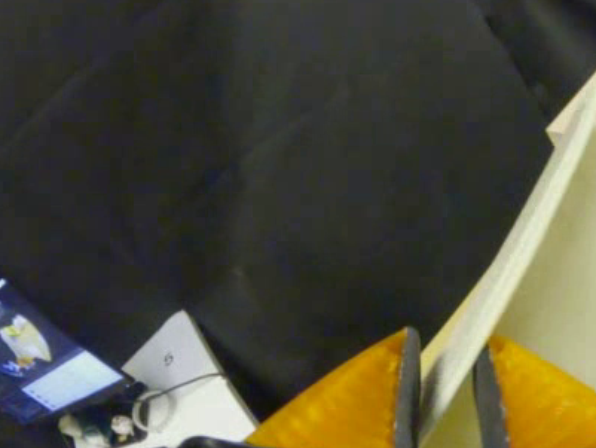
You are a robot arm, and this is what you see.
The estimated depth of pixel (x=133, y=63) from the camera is 0.766 m.
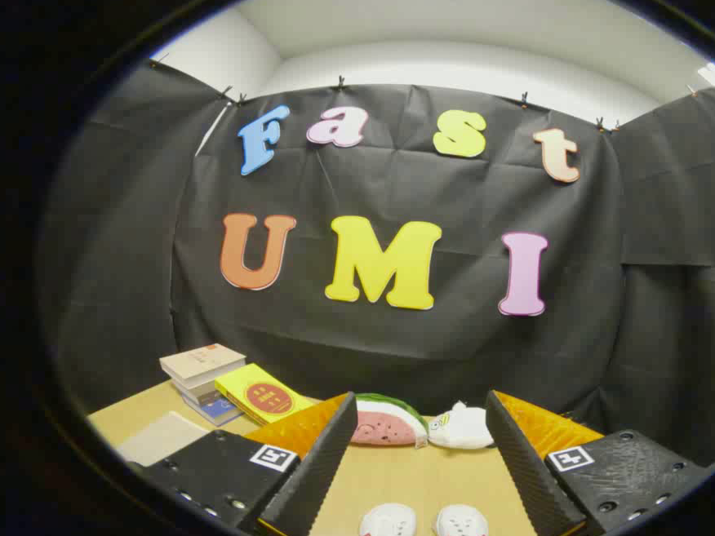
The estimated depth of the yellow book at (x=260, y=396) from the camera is 0.596 m.
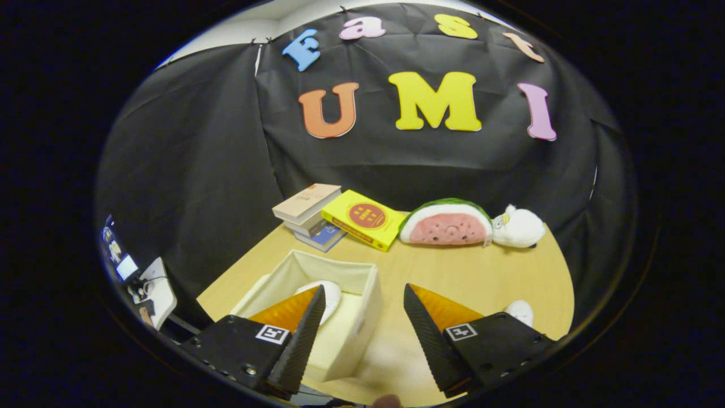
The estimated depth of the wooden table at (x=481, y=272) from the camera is 0.402 m.
